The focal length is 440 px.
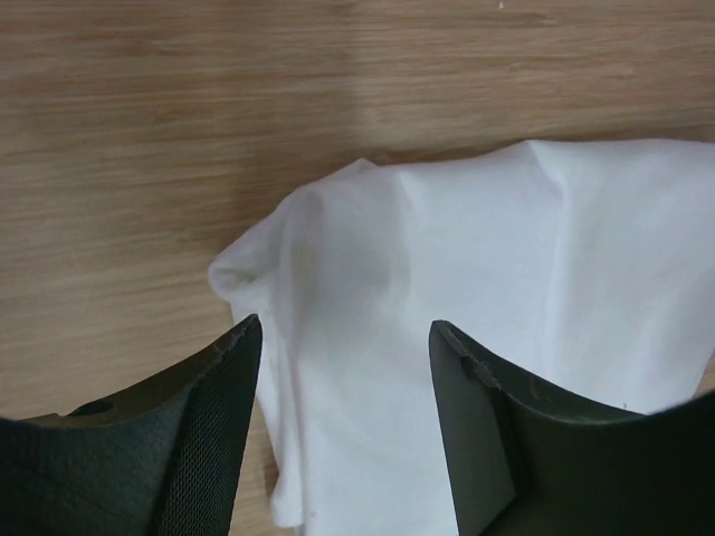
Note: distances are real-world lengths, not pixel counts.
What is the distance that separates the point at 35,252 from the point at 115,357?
53 mm

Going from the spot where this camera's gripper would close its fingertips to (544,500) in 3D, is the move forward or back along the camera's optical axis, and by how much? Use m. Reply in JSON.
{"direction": "back", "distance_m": 0.085}

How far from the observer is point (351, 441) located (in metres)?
0.21

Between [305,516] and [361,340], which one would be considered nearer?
[361,340]

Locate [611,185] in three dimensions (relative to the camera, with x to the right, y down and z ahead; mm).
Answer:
(116, -39, 200)

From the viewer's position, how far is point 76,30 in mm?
140

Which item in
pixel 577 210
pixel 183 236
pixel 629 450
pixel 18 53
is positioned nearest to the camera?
pixel 629 450

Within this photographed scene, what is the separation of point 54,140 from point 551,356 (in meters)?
0.24

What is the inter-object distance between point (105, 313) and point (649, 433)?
7.41 inches

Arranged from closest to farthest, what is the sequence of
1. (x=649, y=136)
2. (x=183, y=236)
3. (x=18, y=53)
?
1. (x=18, y=53)
2. (x=183, y=236)
3. (x=649, y=136)

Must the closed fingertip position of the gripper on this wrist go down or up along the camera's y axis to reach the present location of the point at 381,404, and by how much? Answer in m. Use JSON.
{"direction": "down", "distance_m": 0.044}

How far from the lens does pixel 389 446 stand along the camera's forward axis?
21.8 cm

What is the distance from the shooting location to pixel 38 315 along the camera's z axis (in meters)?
0.17

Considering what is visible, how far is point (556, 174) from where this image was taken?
19.4 centimetres

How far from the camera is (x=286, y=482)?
0.709ft

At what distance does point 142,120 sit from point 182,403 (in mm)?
119

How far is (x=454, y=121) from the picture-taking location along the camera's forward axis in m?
0.19

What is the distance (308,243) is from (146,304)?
0.08 meters

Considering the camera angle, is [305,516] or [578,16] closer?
[578,16]

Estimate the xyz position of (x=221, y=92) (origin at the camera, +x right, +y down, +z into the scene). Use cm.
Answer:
(-5.0, -6.5, 15.9)

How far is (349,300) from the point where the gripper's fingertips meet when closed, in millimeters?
24

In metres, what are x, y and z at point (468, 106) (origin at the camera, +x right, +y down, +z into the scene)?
(0.047, -0.071, 0.188)

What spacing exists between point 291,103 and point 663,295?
0.657 ft

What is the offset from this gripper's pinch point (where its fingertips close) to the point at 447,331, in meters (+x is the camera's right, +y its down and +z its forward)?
(0.029, -0.001, -0.023)

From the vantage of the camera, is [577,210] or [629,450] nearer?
[629,450]

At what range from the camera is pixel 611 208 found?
203mm

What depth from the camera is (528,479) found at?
66 mm
